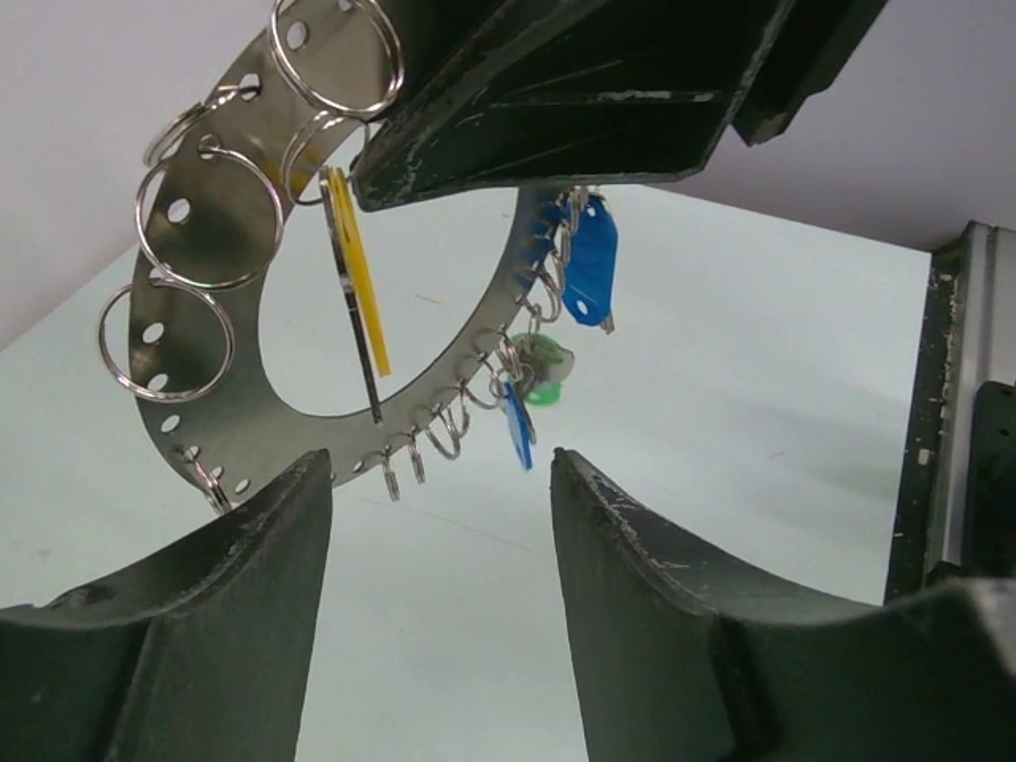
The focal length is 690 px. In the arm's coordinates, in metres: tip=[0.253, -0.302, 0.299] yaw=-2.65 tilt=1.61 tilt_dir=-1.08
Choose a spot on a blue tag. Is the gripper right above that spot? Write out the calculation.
Blue tag: pixel (591, 262)
Where the gripper would land: below the picture
Offset right in the picture ≈ 0.044 m
Offset up in the picture ≈ 0.082 m
Picture right, in the arm's axes = (cos(yaw), sin(yaw)) = (cos(-2.65), sin(-2.65)) = (-0.882, -0.472)
Picture up, in the arm's axes = (-sin(yaw), cos(yaw)) = (0.472, -0.882)
Move = offset right × picture right + offset up × picture up = 0.044 × (-0.882, -0.472) + 0.082 × (0.472, -0.882) = (0.000, -0.093) m
New position = tip + move = (0.253, -0.302) + (0.000, -0.093) = (0.253, -0.395) m
Length of the move = √(0.000² + (-0.093)²) = 0.093 m
Lined up (within 0.02 m)? 0.093 ≥ 0.02, so no
